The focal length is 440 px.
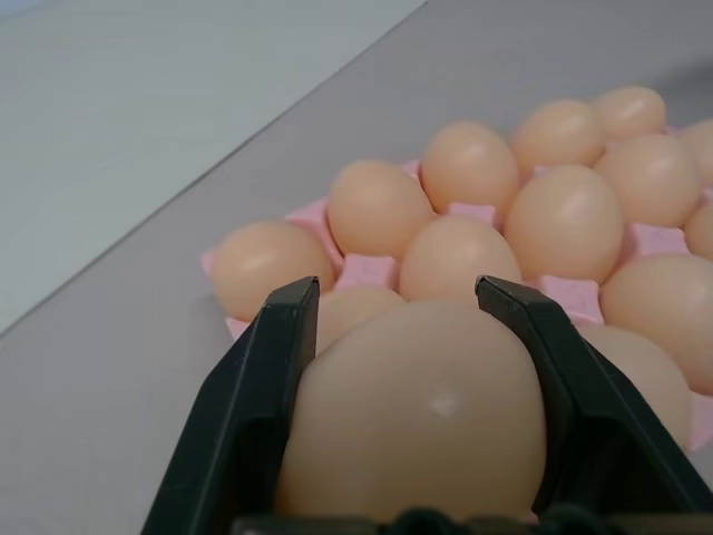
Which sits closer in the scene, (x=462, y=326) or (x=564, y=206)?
(x=462, y=326)

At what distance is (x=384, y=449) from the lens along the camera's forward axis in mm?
63

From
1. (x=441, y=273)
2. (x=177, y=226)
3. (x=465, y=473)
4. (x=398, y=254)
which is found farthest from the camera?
(x=177, y=226)

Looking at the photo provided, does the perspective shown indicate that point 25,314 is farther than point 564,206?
Yes

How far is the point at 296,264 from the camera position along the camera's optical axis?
14.1cm

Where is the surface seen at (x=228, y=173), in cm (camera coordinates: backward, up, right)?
(-24.8, 5.5, -7.2)

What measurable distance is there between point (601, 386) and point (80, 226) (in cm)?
23.6

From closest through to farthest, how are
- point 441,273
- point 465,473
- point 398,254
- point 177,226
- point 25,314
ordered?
1. point 465,473
2. point 441,273
3. point 398,254
4. point 25,314
5. point 177,226

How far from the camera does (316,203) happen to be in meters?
0.172

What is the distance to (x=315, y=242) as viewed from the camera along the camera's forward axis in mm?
153

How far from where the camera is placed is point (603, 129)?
0.192 m

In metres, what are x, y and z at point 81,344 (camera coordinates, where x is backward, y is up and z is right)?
(-0.167, -0.029, -0.106)

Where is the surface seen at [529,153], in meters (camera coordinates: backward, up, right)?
(-0.188, 0.050, 0.075)

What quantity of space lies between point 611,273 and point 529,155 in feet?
0.225

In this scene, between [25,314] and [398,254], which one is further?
[25,314]

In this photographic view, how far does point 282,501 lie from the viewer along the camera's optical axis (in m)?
0.062

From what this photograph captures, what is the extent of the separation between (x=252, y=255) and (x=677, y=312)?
0.120 metres

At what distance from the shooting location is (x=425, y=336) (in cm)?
7.2

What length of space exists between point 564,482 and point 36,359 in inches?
7.13

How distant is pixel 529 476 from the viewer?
0.064 meters

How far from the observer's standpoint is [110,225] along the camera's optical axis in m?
0.218

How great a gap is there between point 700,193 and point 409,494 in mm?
163

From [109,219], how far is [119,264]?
0.039 metres
